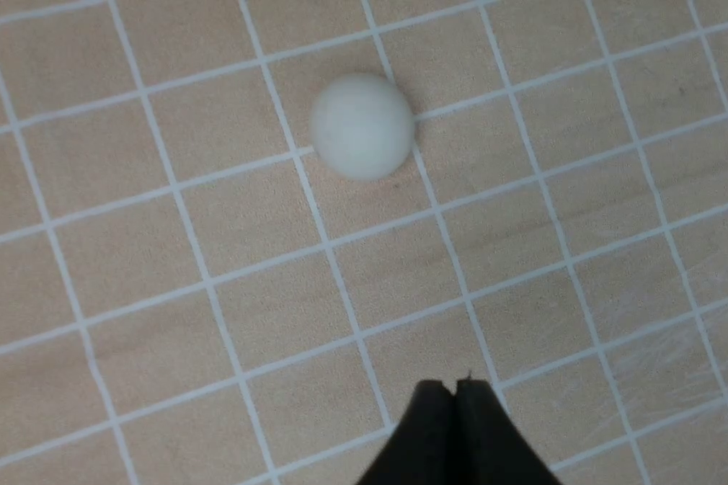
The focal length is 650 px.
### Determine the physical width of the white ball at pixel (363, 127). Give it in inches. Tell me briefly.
Approximately 1.5in.

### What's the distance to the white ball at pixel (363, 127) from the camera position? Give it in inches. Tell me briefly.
Maybe 9.2in.

